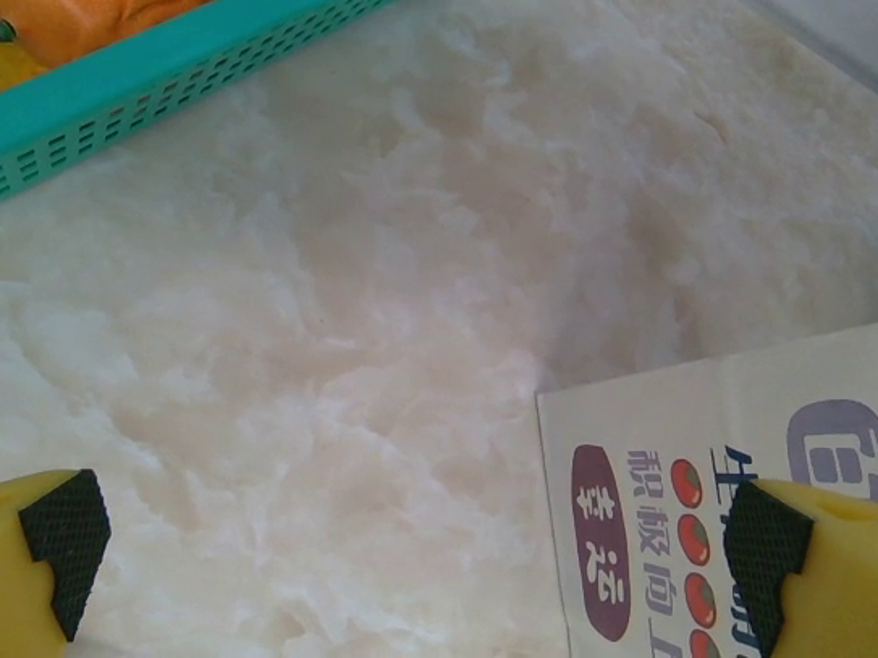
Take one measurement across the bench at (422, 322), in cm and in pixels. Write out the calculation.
Real size ~ 27.8 cm
Edges: (297, 54), (560, 615)
Size in pixels = sqrt((560 - 297)**2 + (615 - 54)**2) = 620 px
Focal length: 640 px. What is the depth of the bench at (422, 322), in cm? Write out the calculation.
Distance = focal length * real size / size in pixels = 640 * 27.8 / 620 = 28.7 cm
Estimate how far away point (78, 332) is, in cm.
23.5
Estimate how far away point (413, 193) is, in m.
0.302
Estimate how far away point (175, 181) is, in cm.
26.4
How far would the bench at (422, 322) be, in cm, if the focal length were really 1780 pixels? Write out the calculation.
Distance = focal length * real size / size in pixels = 1780 * 27.8 / 620 = 79.8 cm
